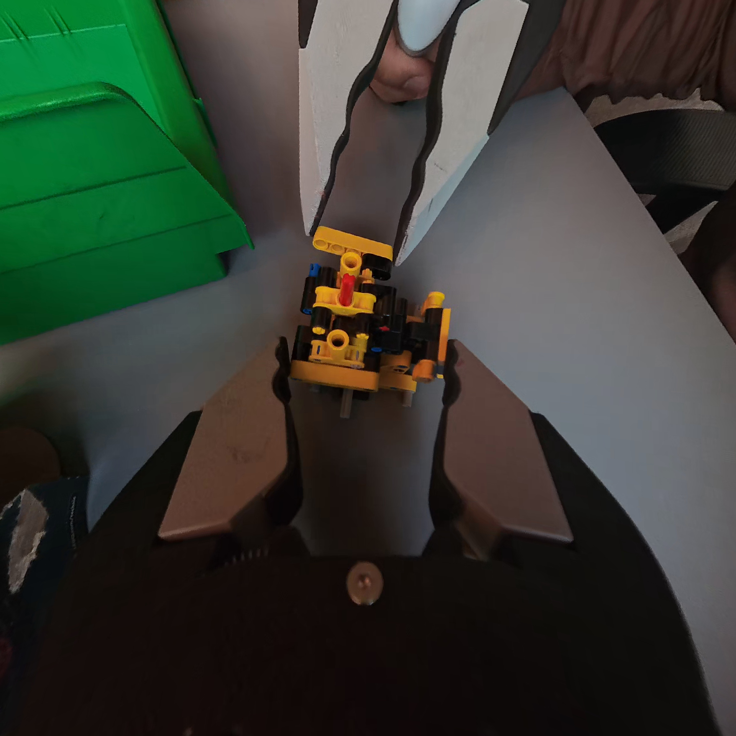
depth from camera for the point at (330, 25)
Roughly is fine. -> 4 in
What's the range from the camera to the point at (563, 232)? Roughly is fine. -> 8 in
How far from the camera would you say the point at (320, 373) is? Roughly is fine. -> 5 in
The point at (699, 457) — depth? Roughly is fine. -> 7 in
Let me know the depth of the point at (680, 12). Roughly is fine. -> 8 in
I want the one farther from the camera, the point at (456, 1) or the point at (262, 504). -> the point at (456, 1)
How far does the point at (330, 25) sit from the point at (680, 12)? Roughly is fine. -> 10 in
